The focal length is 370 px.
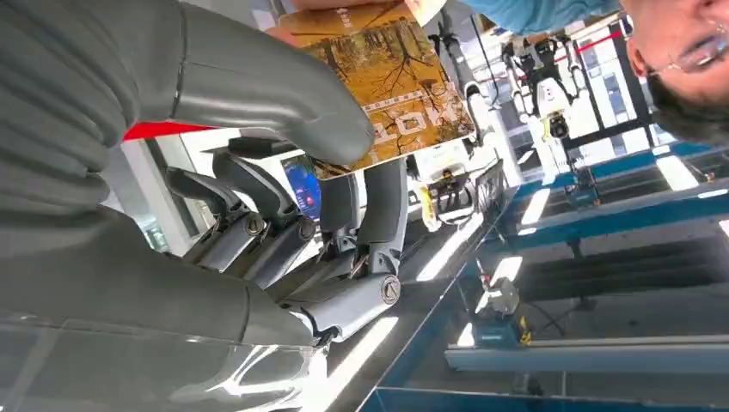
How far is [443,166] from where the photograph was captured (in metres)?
2.038

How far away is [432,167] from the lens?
2.039 meters
